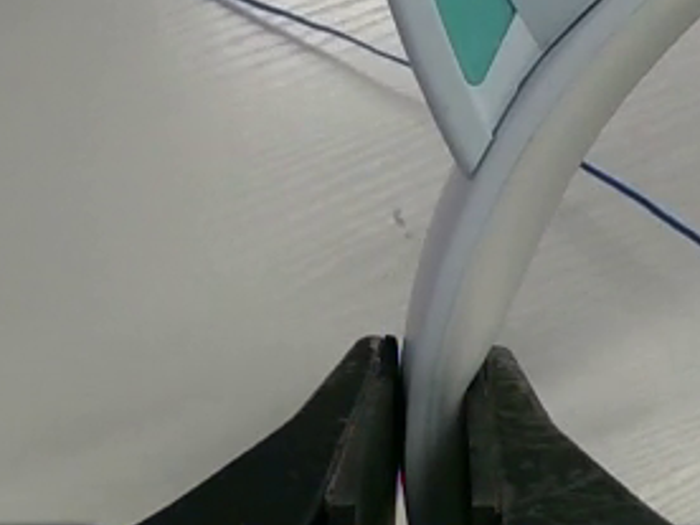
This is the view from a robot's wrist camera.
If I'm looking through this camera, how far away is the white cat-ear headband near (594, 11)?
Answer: 110 millimeters
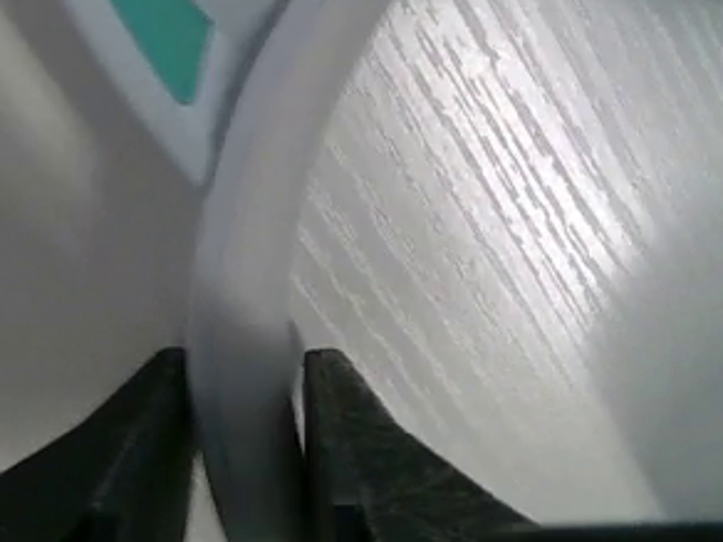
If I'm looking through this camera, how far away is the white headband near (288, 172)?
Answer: 129 millimeters
